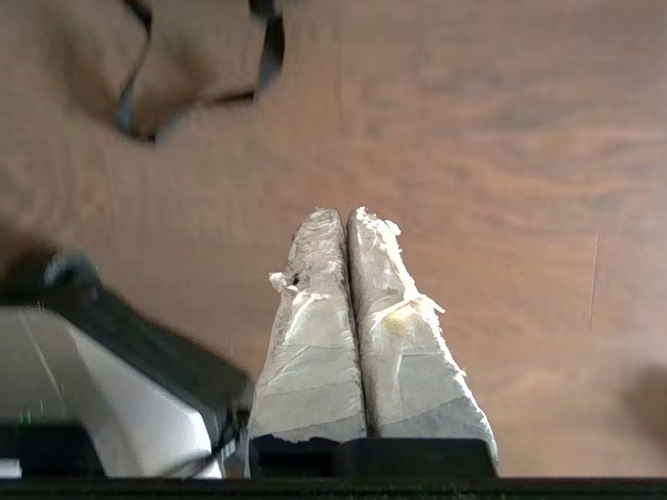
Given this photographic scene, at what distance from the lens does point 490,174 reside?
1.833 feet

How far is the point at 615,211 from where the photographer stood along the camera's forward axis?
569 millimetres

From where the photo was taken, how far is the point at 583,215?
57.0 cm

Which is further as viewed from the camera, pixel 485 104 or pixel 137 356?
pixel 485 104

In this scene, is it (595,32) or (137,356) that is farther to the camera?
(595,32)

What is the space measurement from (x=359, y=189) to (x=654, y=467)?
1.874 ft

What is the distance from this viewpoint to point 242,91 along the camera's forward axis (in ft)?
1.760

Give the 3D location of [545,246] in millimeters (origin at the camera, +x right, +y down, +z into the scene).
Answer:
(265, -4, 577)

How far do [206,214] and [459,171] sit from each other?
0.322 m

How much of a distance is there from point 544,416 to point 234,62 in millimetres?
619

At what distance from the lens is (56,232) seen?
567mm

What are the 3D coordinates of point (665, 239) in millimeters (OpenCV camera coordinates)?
(413, -13, 579)

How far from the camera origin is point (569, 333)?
60.2 cm

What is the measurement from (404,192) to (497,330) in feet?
0.726

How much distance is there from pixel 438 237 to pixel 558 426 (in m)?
0.320

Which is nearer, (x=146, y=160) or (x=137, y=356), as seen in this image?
(x=137, y=356)

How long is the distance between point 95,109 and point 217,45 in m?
0.174

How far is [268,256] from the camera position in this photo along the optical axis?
57.7 cm

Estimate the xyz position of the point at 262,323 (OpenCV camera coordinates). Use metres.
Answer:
(-0.096, 0.099, 0.596)

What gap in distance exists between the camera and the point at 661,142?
55.4cm

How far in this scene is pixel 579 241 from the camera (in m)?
0.576
